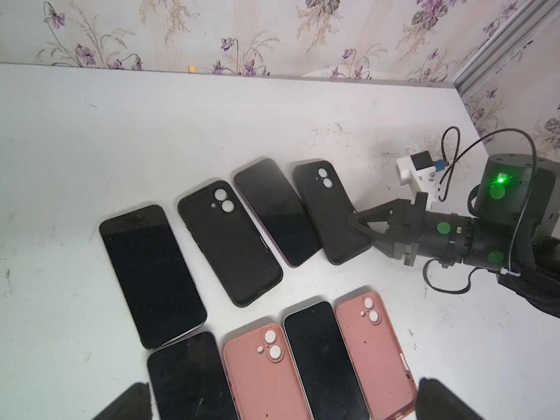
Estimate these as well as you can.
How do I get the dark phone case at (227, 238) to the location of the black phone at (195, 403)? Answer in camera directions: left/right, up/down, forward/back.
A) 1 inch to the left, 6 inches down, 3 inches back B) 1 inch to the left, 6 inches up, 3 inches back
-> A
Is the dark phone case at (227, 238) wider than what fits between fingers that open to 7 inches?
A) No B) Yes
-> A
